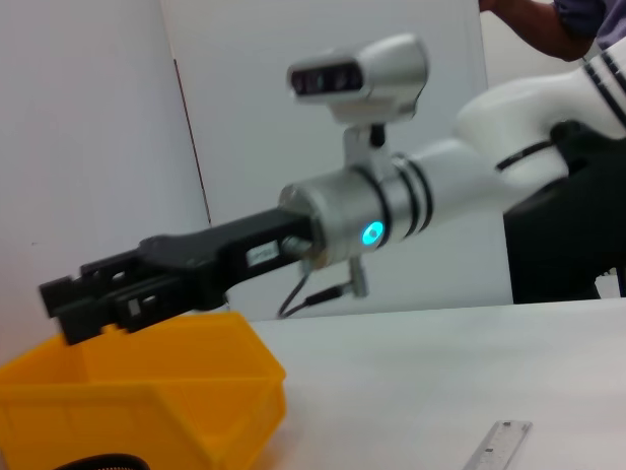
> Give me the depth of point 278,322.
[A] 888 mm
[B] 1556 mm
[A] 888 mm
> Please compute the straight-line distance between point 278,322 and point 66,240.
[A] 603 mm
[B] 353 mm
[B] 353 mm
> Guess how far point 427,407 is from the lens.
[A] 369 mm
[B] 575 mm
[B] 575 mm
